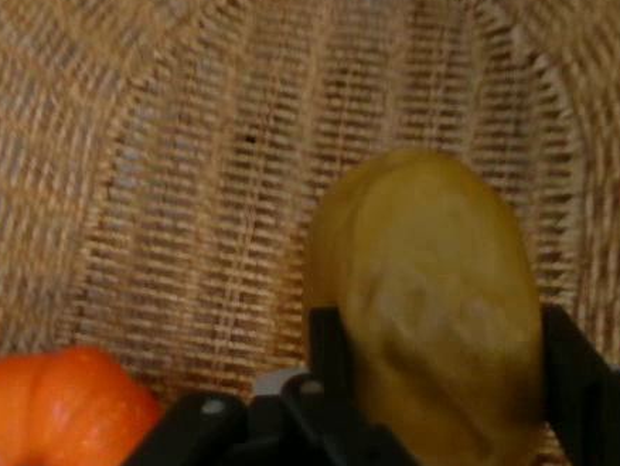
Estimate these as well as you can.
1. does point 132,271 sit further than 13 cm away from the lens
Yes.
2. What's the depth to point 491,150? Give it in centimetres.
Around 30.0 cm.
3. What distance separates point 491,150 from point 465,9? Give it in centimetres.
Around 5.7 cm.
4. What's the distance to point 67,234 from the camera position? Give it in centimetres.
Around 31.4 cm.
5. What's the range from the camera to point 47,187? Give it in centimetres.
Around 31.3 cm.
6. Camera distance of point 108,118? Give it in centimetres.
Around 32.7 cm.
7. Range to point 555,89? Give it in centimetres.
Around 30.0 cm.
